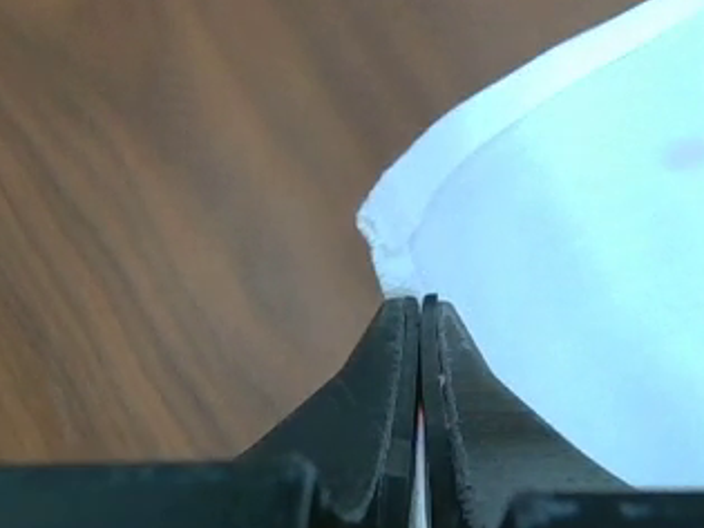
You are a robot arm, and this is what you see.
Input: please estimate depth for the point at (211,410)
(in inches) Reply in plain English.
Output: The z-distance from the camera to the point at (211,410) is 9.4 inches.
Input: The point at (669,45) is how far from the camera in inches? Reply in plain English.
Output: The point at (669,45) lies at roughly 8.0 inches from the camera.
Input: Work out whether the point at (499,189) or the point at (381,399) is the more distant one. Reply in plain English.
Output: For the point at (499,189) versus the point at (381,399), the deeper object is the point at (499,189).
